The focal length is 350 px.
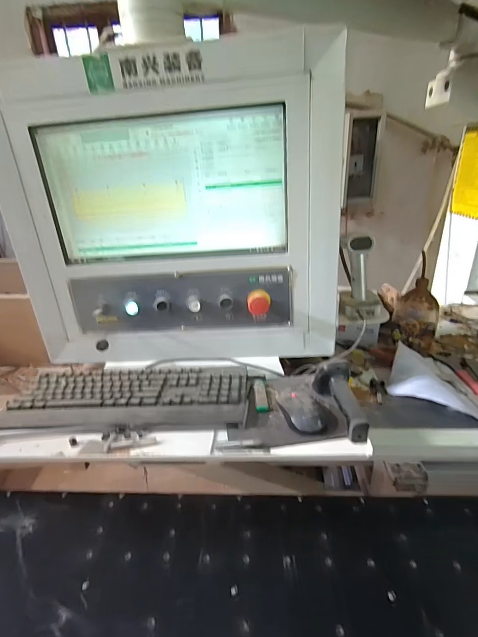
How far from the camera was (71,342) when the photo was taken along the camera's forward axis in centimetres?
77.4

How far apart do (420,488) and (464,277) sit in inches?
31.18

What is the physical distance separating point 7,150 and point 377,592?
3.162 feet

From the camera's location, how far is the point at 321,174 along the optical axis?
599mm

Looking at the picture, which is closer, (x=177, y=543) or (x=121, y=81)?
(x=121, y=81)

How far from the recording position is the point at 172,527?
671 mm

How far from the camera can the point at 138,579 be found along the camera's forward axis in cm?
59.3

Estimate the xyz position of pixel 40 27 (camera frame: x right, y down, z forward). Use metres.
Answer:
(-1.167, -1.710, 2.049)

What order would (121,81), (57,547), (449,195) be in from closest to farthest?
(121,81)
(57,547)
(449,195)

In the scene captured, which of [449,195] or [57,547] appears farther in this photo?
[449,195]

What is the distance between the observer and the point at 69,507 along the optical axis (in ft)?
2.346

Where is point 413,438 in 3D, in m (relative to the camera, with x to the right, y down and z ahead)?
(0.351, 0.243, 0.703)

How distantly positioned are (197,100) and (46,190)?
321 mm

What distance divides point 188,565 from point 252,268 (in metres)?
0.545

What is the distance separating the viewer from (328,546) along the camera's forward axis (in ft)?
2.033

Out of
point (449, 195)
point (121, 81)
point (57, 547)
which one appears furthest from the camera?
point (449, 195)

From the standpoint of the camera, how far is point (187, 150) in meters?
0.605

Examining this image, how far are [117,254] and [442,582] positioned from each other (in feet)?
2.632

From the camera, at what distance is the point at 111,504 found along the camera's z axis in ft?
2.359

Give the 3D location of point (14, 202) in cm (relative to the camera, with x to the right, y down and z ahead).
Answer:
(-41.4, -21.5, 64.5)

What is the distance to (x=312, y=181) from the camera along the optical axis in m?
0.607

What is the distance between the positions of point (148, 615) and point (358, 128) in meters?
2.458
